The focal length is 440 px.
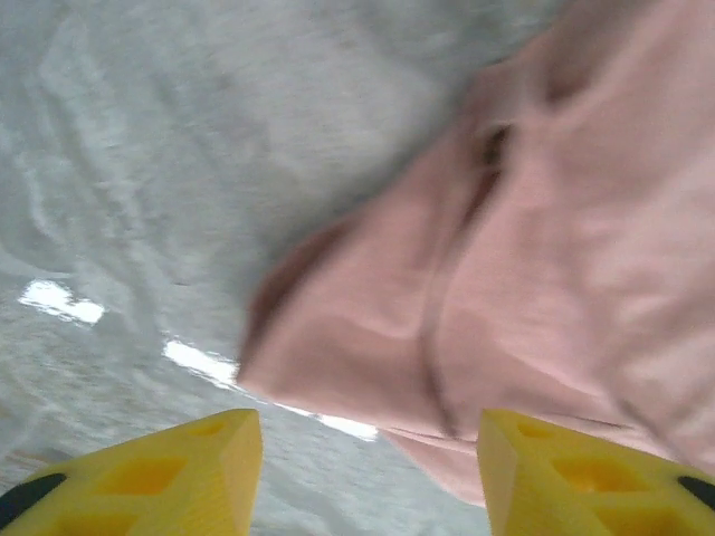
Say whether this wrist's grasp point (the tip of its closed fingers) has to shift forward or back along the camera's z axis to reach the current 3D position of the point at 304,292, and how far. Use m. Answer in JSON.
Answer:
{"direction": "forward", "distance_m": 0.058}

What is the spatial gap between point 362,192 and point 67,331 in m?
0.12

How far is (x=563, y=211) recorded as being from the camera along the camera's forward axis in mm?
202

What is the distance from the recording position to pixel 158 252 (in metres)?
0.16

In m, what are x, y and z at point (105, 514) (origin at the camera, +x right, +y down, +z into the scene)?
(-0.036, 0.034, 0.060)

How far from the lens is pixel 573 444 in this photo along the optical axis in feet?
0.24

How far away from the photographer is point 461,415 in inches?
7.74

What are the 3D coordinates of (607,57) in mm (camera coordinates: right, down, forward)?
(105, -91, 186)

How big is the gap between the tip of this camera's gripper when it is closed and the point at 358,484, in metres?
0.15

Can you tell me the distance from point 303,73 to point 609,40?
132 millimetres

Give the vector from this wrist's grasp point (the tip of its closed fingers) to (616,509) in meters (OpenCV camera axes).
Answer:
(0.033, -0.003, -0.035)

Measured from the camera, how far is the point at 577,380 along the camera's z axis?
0.724 ft

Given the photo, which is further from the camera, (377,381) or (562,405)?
(562,405)

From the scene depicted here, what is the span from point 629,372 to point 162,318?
25.7 cm

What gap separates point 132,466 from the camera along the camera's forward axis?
2.80 inches

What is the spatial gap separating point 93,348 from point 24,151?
2.84 inches

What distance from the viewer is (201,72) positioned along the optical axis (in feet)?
0.47

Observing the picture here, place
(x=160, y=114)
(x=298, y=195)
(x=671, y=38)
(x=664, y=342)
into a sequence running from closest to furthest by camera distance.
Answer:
1. (x=160, y=114)
2. (x=298, y=195)
3. (x=671, y=38)
4. (x=664, y=342)

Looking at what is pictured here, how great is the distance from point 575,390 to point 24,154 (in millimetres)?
254

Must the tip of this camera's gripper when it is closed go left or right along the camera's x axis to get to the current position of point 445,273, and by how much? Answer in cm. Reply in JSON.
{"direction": "right", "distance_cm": 3.1}

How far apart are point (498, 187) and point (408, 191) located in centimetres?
3.7

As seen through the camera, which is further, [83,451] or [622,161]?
[622,161]

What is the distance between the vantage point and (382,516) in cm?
23.9

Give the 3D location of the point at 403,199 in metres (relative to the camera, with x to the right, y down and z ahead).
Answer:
(0.015, -0.026, 0.164)

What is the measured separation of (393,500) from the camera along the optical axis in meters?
0.24

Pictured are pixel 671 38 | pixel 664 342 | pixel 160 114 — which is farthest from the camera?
pixel 664 342

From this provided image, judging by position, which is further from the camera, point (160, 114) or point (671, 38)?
point (671, 38)
